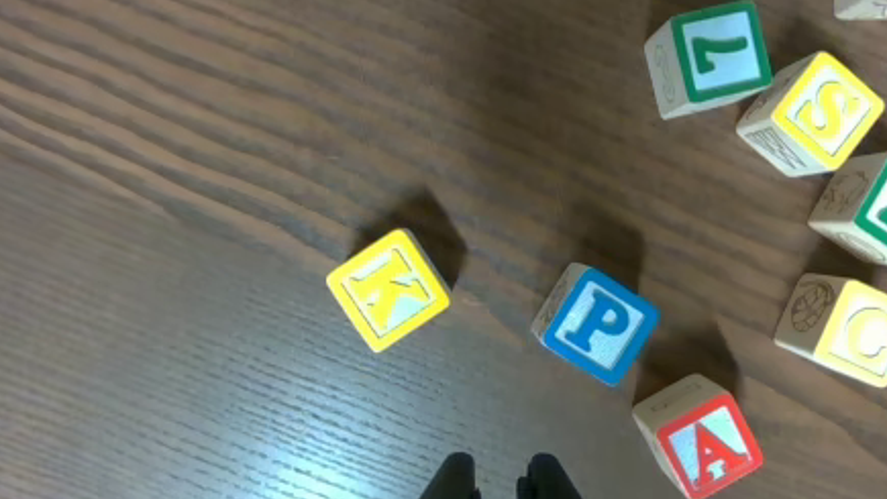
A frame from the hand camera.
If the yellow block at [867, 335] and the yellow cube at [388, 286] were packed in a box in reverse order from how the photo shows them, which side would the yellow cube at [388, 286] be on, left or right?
right
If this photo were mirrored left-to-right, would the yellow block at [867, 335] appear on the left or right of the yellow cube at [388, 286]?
left
